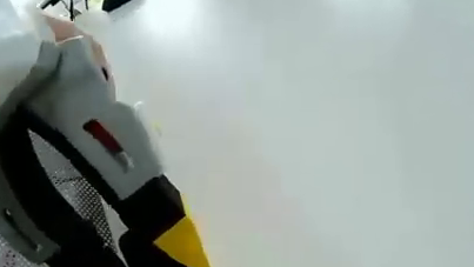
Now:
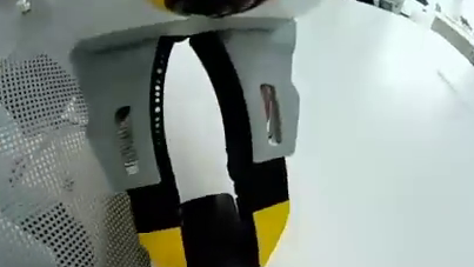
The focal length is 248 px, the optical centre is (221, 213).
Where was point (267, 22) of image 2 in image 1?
[43, 73]
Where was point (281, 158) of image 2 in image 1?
[152, 179]
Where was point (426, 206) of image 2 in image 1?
[408, 120]
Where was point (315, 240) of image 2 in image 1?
[277, 217]
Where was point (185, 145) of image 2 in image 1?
hidden
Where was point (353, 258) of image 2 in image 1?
[329, 221]
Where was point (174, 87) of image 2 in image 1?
hidden
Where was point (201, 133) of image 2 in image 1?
hidden
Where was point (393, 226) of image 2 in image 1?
[372, 162]
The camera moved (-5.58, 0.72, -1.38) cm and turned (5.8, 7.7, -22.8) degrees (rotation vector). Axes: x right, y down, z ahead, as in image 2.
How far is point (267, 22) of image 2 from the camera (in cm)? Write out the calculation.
Match in image 1: (43, 73)
Lens distortion: too large to triangulate
Depth by eye ≈ 6.3 cm
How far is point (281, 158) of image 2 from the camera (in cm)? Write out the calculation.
Match in image 1: (152, 179)
Lens distortion: small
With the camera's turn undone = (152, 179) rotated by (-5.8, -7.7, 22.8) degrees = (131, 171)
Parallax in x = 131 - 281 = -150 px
Pixels from centre = 131 - 221 = -90 px
Depth = (focal length * move right - pixels from centre * move ahead) / parallax = (248 * (-5.58) - (-90) * (-1.38)) / (-150) = (-1383.84 - 124.2) / (-150) = -1508.04 / (-150) = 10.1 cm
